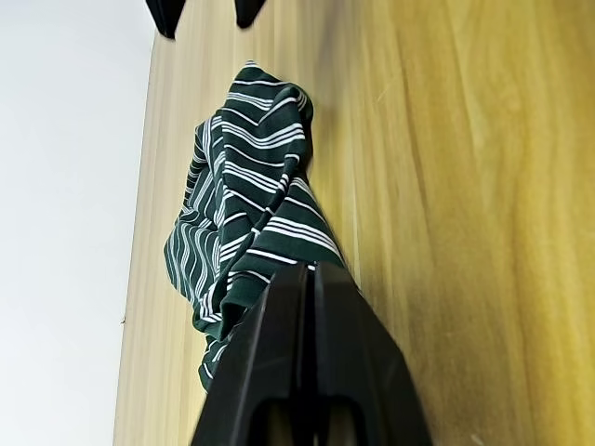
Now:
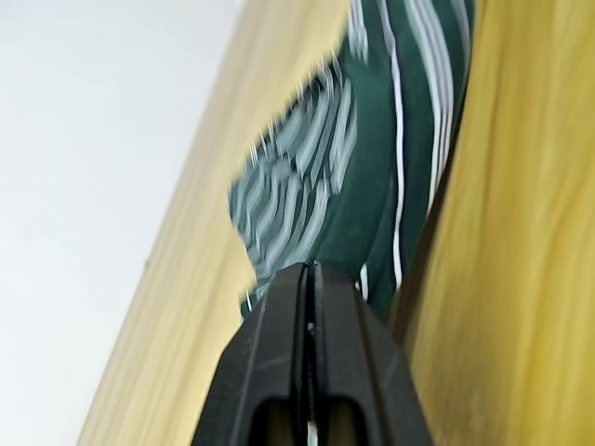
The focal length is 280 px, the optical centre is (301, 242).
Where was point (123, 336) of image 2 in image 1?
[118, 400]
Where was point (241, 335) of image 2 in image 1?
on the gripper
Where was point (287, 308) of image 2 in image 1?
on the gripper
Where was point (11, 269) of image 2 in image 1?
out of view
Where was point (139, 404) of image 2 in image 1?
out of view
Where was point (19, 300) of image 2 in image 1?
out of view
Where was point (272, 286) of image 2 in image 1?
on the gripper
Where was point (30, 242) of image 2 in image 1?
out of view
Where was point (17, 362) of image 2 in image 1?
out of view
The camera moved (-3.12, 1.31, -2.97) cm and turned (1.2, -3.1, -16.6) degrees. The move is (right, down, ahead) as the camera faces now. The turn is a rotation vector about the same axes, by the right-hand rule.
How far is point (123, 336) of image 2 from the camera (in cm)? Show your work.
In image 1: (118, 400)
Lens distortion: small
Corrected for the turn = (118, 400) rotated by (-1.2, 3.1, 16.6) degrees = (100, 346)
Parallax in x = 100 - 123 = -23 px
Pixels from centre = 100 - 301 = -201 px
Depth = (focal length * move right - pixels from centre * move ahead) / parallax = (280 * (-3.12) - (-201) * (-2.97)) / (-23) = (-873.6 - 596.97) / (-23) = -1470.57 / (-23) = 63.9 cm
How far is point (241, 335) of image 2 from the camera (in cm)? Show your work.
In image 1: it moves with the camera, so can't triangulate
Estimated depth: about 6.4 cm
